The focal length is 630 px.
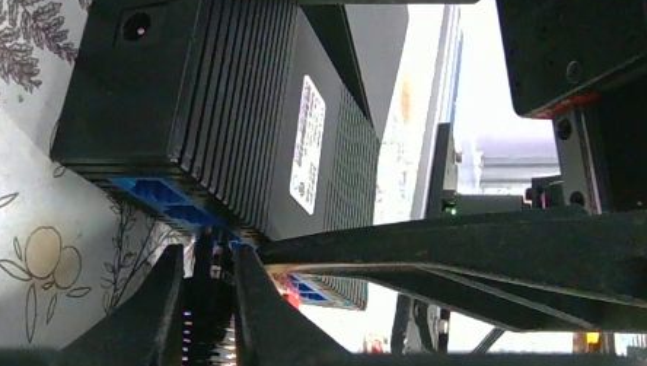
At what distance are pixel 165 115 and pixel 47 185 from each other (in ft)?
0.089

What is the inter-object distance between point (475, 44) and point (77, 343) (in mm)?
744

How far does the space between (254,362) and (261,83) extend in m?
0.080

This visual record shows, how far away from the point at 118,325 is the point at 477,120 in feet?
2.623

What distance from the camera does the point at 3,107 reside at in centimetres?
10.2

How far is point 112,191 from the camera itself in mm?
130

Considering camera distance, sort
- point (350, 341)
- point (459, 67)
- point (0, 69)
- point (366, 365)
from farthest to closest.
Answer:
point (459, 67)
point (350, 341)
point (0, 69)
point (366, 365)

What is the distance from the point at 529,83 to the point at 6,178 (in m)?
0.138

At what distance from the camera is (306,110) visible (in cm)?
17.3

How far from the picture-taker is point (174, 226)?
147 millimetres

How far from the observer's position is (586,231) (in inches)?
4.66

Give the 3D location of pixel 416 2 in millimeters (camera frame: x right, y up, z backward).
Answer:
(26, 53, -189)

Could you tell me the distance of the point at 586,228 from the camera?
11.9cm

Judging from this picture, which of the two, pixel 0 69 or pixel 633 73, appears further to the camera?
pixel 633 73

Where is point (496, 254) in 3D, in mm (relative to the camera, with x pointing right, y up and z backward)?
(32, -13, -125)

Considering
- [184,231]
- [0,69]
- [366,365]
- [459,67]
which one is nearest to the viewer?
[366,365]

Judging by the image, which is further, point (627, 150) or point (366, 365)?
point (627, 150)

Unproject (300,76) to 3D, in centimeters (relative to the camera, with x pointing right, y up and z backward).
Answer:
(-0.7, 2.9, -16.9)

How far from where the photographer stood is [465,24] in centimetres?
75.4

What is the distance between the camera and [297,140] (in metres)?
0.166

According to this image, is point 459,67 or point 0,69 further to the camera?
point 459,67

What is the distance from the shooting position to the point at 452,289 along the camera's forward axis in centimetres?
16.0

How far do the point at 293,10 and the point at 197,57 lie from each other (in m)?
0.055
